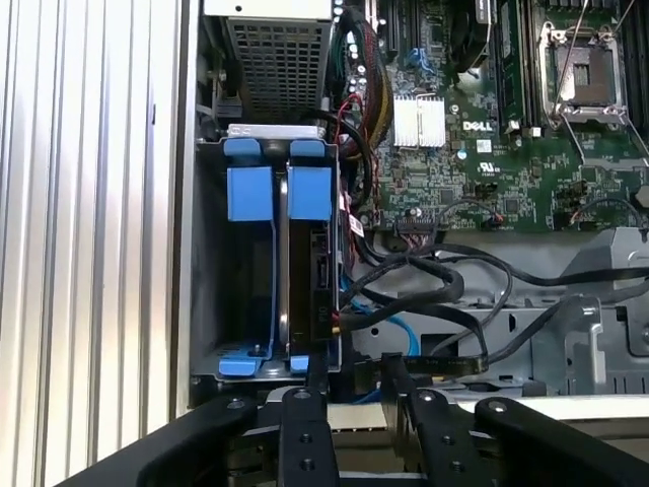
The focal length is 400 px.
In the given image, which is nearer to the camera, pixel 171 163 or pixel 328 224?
pixel 328 224

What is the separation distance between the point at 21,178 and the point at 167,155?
0.123 meters

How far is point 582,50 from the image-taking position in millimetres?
360

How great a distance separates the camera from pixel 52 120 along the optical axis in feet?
1.134

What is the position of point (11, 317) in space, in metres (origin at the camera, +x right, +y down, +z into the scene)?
(-0.261, 0.059, 0.326)

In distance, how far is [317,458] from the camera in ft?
0.244

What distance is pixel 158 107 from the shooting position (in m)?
0.358

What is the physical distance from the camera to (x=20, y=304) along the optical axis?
0.328 meters

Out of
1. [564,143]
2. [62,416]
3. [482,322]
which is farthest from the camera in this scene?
[564,143]

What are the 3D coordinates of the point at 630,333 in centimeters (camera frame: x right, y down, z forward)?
(19.8, 5.7, 25.6)

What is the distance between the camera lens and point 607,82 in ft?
1.175

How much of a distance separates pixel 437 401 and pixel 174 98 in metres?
0.354

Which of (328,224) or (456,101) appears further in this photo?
(456,101)

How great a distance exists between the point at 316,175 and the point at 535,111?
0.814 ft

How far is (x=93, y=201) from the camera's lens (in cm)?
34.2

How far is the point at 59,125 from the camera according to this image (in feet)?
1.135

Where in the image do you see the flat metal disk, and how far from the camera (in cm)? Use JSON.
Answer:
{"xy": [311, 258], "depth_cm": 19.6}

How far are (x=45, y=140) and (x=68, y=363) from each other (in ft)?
0.634
